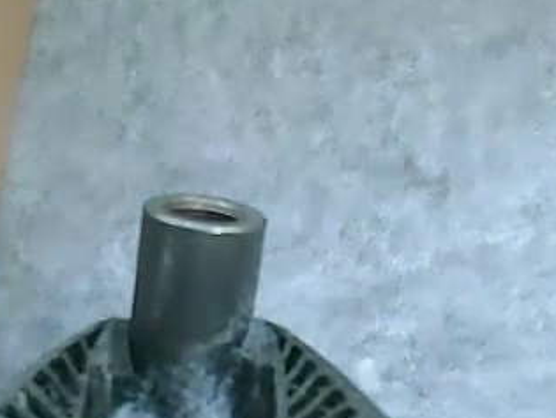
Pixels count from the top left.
> Based on this photo, what's the distance between the grey sleeve at pixel 195,270 and point 456,411?
127 mm
> What's the range from the camera to the grey sleeve at pixel 195,270?
108 mm
> Need depth of point 46,378 from the camera.
108 mm
> Guess how far point 311,43 is from the lens.
260 mm
> point 20,383 further than 300 mm from cam
(Y/N)
N
